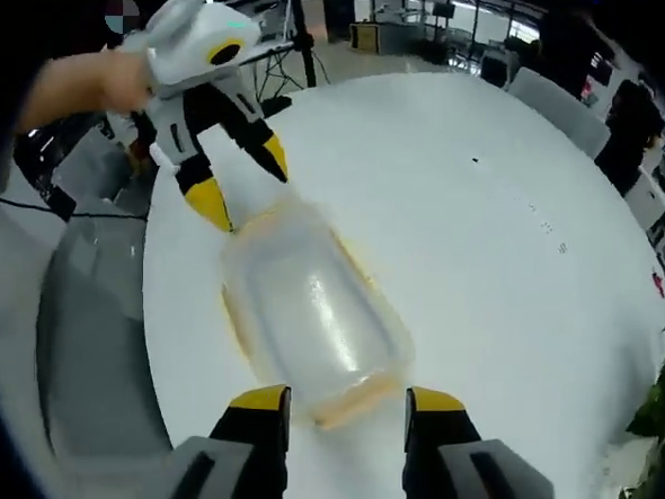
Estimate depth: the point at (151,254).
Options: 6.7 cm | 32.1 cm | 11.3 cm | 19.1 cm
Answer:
32.1 cm
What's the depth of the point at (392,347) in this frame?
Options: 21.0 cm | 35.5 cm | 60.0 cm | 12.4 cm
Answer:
21.0 cm
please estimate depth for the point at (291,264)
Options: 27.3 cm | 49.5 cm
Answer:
27.3 cm
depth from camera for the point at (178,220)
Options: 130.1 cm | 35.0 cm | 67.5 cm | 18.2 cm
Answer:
35.0 cm
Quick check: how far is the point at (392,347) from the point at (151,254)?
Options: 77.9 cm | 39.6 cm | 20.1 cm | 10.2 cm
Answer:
39.6 cm
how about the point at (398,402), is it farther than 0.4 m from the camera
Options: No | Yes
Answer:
No
